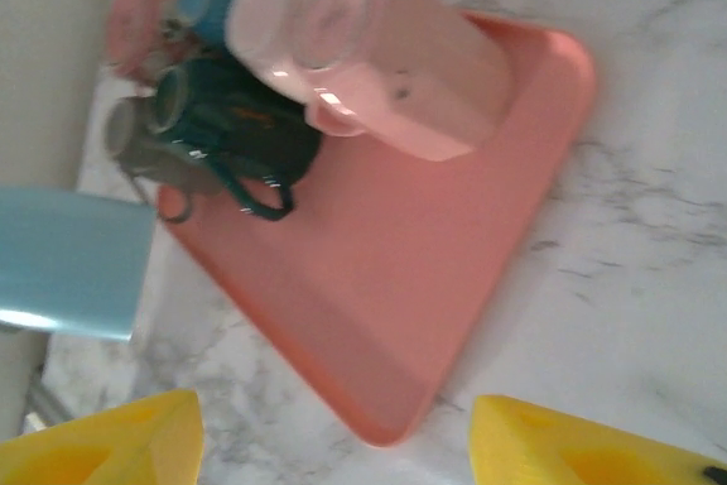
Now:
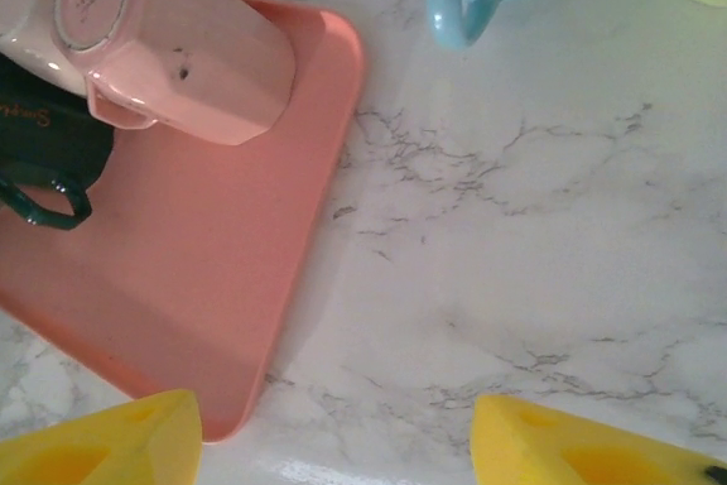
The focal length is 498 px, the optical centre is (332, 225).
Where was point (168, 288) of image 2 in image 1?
[353, 290]
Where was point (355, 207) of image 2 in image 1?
[559, 243]
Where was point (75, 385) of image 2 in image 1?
[260, 359]
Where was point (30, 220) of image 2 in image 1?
[246, 209]
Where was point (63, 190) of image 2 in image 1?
[274, 185]
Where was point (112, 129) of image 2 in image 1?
[321, 134]
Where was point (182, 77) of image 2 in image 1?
[400, 97]
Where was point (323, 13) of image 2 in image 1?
[552, 33]
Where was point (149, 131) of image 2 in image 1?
[355, 139]
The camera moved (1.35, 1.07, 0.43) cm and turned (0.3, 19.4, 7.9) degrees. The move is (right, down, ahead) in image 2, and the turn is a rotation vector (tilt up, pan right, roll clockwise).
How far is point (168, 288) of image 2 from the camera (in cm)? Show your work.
Same point in image 1: (353, 290)
Lens distortion: small
With the camera's turn undone = (353, 290) rotated by (-0.3, -19.4, -7.9) degrees = (190, 304)
Shift in x = 190 - 168 = 22 px
Pixels from centre = 190 - 332 = -142 px
Depth = (focal length · move right - pixels from centre · move ahead) / shift = (498 · 1.35 - (-142) · 0.43) / 22 = (672.3 - (-61.06)) / 22 = 733.36 / 22 = 33.3 cm
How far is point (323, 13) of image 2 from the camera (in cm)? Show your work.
Same point in image 1: (552, 33)
Lens distortion: small
With the camera's turn undone = (552, 33) rotated by (-0.3, -19.4, -7.9) degrees = (346, 35)
Shift in x = 346 - 323 = 23 px
Pixels from centre = 346 - 332 = 14 px
Depth = (focal length · move right - pixels from centre · move ahead) / shift = (498 · 1.35 - 14 · 0.43) / 23 = (672.3 - 6.02) / 23 = 666.28 / 23 = 29.0 cm
